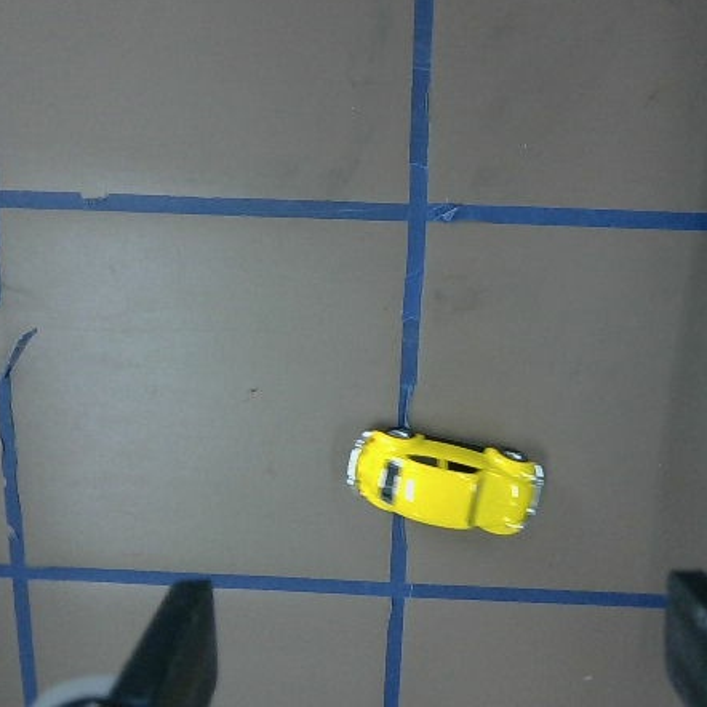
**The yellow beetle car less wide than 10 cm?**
Yes

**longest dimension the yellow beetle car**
11.4 cm

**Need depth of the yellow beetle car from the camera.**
42.6 cm

